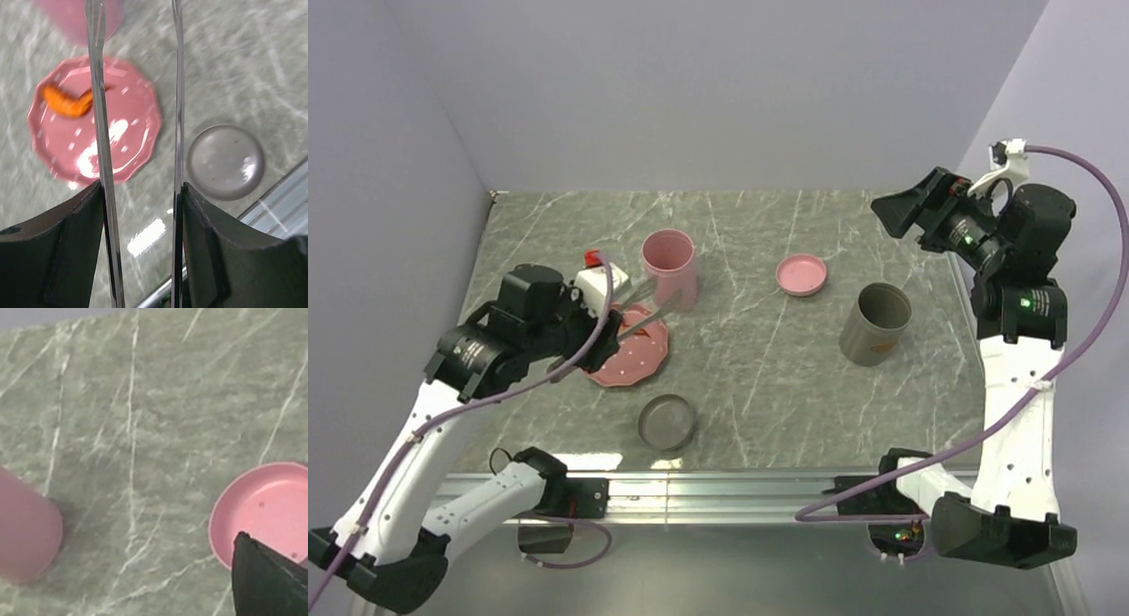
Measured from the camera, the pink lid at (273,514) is twenty-two inches away.
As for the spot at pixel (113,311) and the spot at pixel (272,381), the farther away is the spot at pixel (113,311).
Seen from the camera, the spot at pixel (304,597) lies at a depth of four inches.
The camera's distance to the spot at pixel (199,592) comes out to twenty-two inches.
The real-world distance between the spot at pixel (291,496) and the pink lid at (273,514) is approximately one inch.
